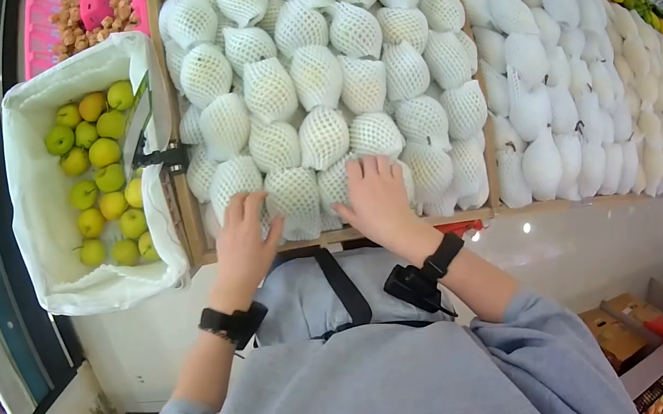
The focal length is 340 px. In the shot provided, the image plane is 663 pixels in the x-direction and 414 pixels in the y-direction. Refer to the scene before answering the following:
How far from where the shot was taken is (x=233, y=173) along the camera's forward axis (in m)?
0.465

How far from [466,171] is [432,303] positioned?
25.1 cm

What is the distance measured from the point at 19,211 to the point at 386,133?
631mm

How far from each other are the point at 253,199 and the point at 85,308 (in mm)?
375

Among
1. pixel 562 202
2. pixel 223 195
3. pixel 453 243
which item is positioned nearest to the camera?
pixel 453 243

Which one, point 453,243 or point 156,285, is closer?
point 453,243

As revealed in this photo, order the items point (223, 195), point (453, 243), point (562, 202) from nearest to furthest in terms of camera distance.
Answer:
point (453, 243) < point (223, 195) < point (562, 202)

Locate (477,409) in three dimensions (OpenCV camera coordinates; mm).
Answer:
(108, 132, 187)

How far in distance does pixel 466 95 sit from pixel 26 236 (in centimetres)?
78.8

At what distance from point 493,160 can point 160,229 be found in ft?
1.971

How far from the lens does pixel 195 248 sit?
0.535 meters

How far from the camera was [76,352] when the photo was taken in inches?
42.28

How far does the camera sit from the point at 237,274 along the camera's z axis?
15.19 inches

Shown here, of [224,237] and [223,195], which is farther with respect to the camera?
[223,195]

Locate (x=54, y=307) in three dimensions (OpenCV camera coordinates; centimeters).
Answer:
(-49.4, 15.5, 43.4)

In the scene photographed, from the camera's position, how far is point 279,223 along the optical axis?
444 millimetres

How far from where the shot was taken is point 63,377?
0.922 meters

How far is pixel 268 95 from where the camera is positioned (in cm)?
44.9

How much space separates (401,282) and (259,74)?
1.102ft

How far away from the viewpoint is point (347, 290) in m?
0.389

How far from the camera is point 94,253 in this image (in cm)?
60.3

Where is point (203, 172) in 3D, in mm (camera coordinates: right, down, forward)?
(-196, -60, 502)

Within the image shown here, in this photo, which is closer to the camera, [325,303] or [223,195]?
[325,303]
